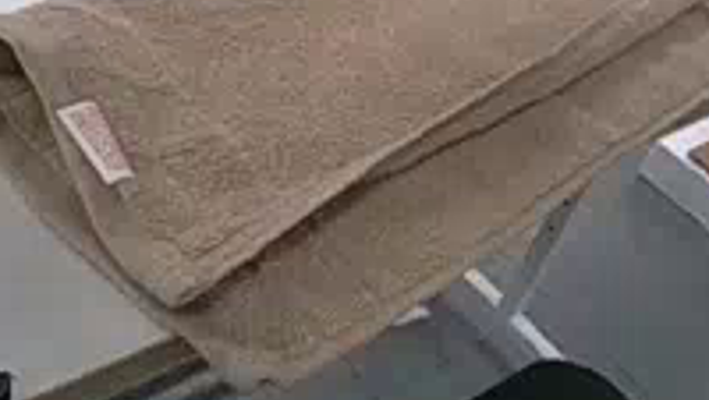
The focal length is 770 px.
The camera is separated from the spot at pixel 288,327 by 226 millimeters.
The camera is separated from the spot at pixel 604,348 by 1403 millimeters.
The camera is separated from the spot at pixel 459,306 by 1337 millimeters.
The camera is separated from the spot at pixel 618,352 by 1401 millimeters.
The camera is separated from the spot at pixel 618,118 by 365 millimeters.
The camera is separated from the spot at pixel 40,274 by 222 millimeters.
